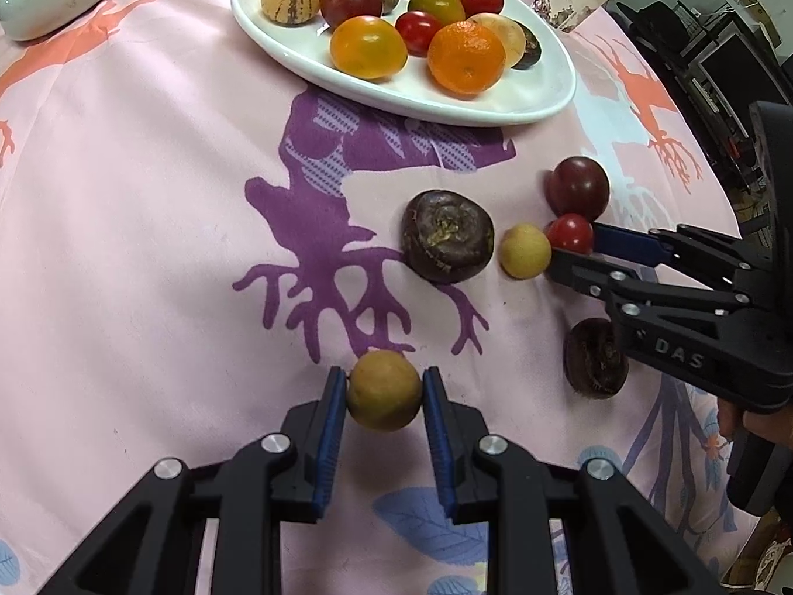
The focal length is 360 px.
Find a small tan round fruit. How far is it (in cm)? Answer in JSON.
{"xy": [383, 389], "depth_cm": 11.2}
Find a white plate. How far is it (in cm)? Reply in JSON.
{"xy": [533, 94], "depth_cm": 21.9}
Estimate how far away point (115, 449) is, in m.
0.106
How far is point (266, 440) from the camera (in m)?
0.076
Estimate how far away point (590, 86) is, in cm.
26.7
